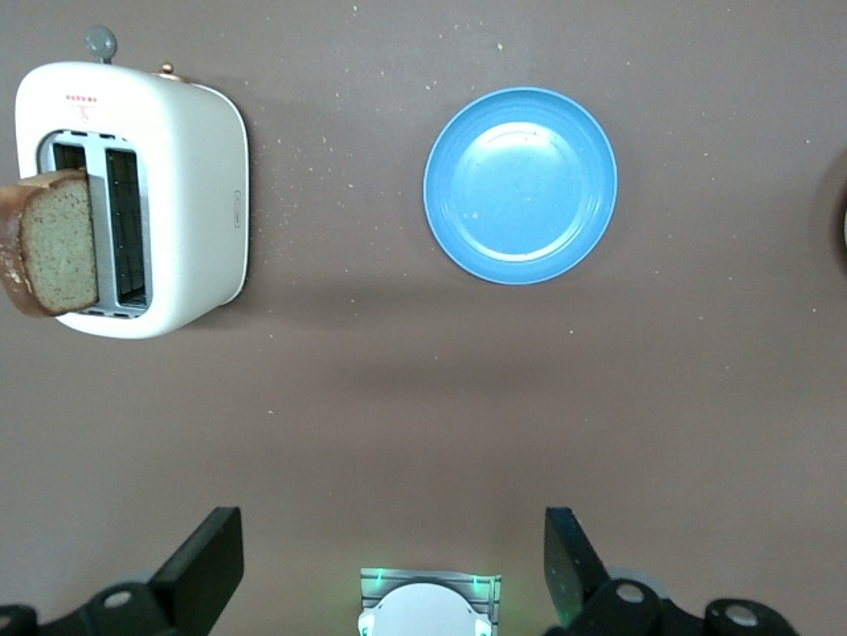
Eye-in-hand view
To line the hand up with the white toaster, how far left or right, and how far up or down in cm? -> 19.5 left, 14.0 up
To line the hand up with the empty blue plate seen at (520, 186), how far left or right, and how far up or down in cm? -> 10.8 right, 17.4 up
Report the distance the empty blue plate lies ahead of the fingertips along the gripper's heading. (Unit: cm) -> 39.7
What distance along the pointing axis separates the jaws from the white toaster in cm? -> 26.5
